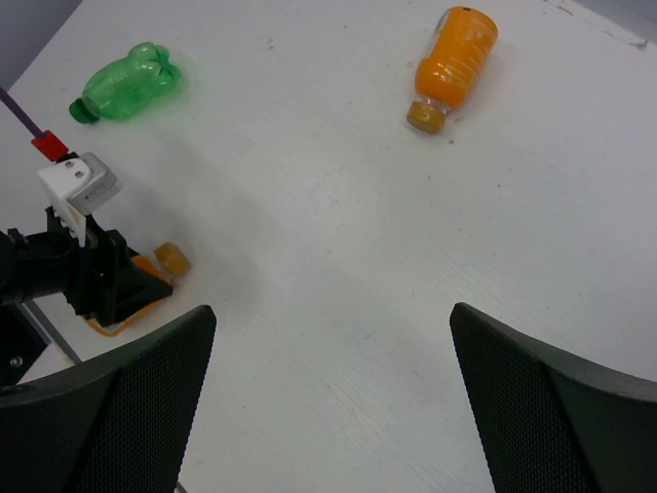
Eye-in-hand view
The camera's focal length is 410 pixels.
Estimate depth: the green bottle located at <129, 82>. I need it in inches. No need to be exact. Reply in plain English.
Approximately 19 in.
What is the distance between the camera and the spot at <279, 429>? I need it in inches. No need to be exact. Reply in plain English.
I'd estimate 17 in.
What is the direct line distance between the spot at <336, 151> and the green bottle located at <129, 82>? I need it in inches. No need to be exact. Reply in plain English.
Estimated: 11 in.
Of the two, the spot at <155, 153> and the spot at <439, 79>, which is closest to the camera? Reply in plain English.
The spot at <439, 79>, it seems.
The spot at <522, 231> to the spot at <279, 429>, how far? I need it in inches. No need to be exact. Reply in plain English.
Close to 13 in.
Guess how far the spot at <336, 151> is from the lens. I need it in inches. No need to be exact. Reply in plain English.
The depth is 19 in.
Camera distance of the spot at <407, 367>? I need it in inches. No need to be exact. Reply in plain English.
Estimated at 17 in.
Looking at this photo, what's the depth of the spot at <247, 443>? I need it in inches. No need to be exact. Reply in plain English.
The camera is 17 in from the spot at <247, 443>.
